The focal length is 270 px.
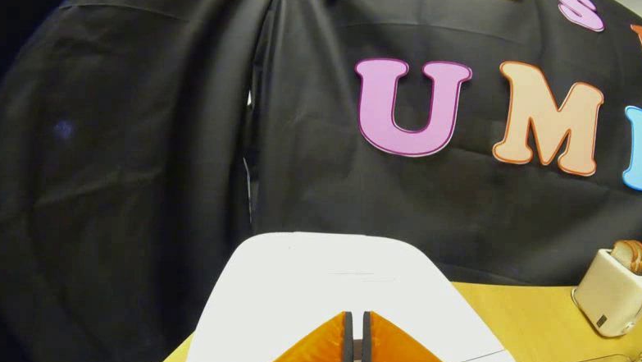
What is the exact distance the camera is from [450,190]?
2.023 ft

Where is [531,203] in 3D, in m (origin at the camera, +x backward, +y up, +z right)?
(-0.523, -0.059, 0.548)

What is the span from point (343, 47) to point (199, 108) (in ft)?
1.443

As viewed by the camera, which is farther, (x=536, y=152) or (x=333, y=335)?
(x=536, y=152)

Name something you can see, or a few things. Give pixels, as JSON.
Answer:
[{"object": "white rice cooker", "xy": [336, 296]}, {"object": "toaster", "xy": [616, 290]}]

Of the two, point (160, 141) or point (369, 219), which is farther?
point (369, 219)

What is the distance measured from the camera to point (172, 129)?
510mm

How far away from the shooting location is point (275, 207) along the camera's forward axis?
2.575ft

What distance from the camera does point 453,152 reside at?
23.43 inches

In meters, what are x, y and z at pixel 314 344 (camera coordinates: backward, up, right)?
(-0.100, -0.085, -0.006)

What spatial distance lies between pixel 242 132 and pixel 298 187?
0.245m

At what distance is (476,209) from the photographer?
596 millimetres

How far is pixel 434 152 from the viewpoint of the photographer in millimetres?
616

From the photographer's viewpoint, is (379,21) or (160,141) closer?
(160,141)

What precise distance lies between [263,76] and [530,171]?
0.792 m

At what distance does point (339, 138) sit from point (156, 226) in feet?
1.737

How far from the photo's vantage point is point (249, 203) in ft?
2.646

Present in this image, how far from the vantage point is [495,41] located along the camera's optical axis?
48.2 cm
